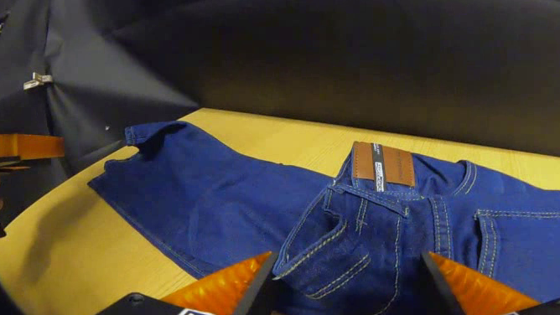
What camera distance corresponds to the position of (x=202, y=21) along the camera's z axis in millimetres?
398

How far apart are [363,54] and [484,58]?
0.150 m

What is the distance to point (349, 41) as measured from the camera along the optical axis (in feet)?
0.977

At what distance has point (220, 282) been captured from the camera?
11.6cm

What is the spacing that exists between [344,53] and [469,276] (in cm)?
31.4

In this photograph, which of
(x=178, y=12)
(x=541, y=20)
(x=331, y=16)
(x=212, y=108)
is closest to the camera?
(x=541, y=20)

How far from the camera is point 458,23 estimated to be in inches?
7.90

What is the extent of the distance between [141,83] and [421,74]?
69.8cm

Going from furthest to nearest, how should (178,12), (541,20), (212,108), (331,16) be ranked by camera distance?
(212,108) → (178,12) → (331,16) → (541,20)

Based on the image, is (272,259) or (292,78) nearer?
(272,259)

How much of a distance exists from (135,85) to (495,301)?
0.837m

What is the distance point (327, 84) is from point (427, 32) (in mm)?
173

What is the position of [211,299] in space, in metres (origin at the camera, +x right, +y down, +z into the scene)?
(-0.034, 0.069, 0.100)

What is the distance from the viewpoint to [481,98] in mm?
247

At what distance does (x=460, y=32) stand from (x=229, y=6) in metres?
0.326

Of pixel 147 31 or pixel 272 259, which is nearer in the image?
pixel 272 259

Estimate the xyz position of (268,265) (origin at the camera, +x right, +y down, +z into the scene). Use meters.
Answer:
(-0.009, 0.067, 0.137)

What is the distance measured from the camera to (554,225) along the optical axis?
5.31 inches

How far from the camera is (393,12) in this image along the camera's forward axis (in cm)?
23.6

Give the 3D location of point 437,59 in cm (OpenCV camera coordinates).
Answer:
(17.4, -12.9, 24.9)

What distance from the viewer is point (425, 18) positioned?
0.221 meters

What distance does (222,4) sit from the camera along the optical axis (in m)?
0.349

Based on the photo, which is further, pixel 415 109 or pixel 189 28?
pixel 189 28
